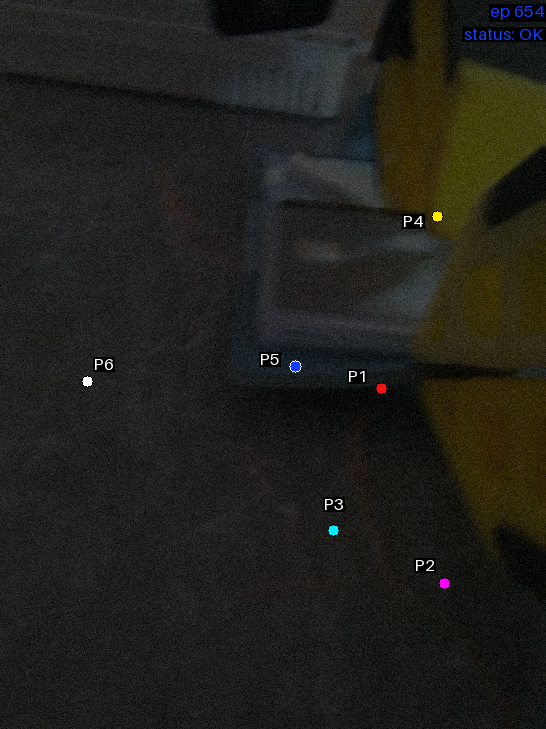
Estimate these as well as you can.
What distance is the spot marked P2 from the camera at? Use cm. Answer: 7.2
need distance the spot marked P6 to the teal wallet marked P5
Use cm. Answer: 4.6
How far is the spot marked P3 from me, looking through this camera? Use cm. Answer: 7.7
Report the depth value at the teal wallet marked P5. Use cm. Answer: 9.5
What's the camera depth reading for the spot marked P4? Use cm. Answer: 11.4
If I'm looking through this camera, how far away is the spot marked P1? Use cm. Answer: 10.5
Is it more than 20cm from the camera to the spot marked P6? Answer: No
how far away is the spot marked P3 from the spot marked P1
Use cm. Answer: 3.9
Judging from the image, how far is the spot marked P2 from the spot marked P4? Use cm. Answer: 8.6
